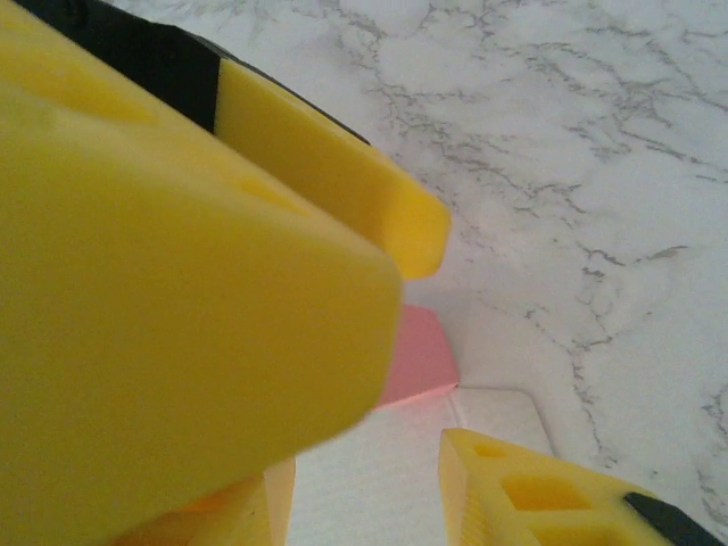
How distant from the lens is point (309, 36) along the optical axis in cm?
27.5

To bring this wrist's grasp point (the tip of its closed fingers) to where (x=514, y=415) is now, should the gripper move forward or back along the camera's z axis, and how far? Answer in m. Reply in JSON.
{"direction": "forward", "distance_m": 0.054}

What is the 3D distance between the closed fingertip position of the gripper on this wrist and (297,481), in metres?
0.10

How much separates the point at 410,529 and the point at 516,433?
0.161 feet

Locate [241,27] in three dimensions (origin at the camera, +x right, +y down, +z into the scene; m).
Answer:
(-0.088, -0.180, 0.321)

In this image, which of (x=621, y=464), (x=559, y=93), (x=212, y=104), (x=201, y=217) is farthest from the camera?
(x=559, y=93)

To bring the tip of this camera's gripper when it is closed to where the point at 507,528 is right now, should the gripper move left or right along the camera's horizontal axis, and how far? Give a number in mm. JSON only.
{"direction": "right", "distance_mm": 18}

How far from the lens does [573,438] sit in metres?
0.14

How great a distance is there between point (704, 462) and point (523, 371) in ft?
0.17

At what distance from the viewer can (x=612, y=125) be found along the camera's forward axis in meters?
0.16

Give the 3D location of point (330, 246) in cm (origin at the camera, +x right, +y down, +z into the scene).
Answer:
(-0.2, -0.2, 3.2)

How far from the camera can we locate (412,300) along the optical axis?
0.590 feet

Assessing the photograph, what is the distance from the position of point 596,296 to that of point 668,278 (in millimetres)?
21

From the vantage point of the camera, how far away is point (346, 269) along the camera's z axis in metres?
0.03

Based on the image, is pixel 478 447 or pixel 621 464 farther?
pixel 621 464

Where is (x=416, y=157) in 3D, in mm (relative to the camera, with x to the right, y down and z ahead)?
(24, -54, 202)

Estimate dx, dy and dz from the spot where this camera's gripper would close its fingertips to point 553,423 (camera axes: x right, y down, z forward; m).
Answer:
(0.059, 0.010, 0.047)

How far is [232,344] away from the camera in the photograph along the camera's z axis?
0.03 metres

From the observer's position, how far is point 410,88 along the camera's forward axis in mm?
219

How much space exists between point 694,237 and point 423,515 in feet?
0.41

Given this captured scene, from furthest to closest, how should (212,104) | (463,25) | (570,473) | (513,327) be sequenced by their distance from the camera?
(463,25)
(513,327)
(212,104)
(570,473)

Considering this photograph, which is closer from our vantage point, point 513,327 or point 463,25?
point 513,327

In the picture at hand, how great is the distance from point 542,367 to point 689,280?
0.05 meters

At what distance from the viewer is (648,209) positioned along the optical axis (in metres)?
0.15

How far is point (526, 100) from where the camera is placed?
18.4cm

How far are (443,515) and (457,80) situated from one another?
180 millimetres

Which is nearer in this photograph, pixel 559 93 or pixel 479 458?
pixel 479 458
